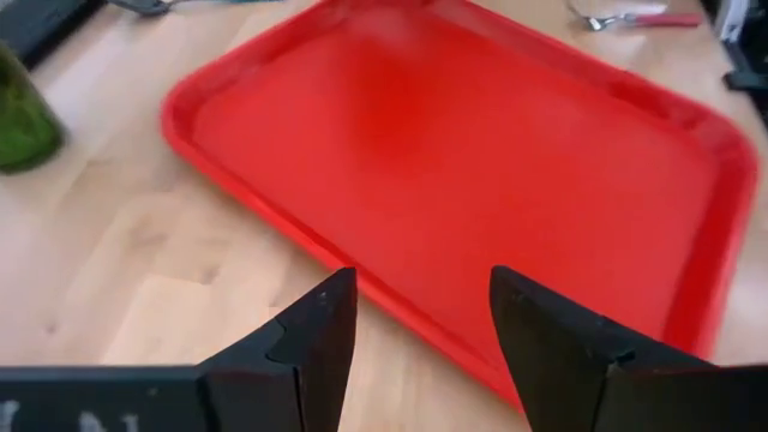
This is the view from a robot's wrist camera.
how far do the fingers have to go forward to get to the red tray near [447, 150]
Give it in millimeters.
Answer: Roughly 246 millimeters ahead of the tips.
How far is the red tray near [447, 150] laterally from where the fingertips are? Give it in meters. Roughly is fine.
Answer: Maybe 0.04 meters right.
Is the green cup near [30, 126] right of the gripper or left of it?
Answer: Hmm, left.
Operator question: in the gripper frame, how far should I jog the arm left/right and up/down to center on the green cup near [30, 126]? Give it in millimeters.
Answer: Shift 283 millimeters left and 22 millimeters up.
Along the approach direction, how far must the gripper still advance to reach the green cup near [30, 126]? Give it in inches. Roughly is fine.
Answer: 8 inches.
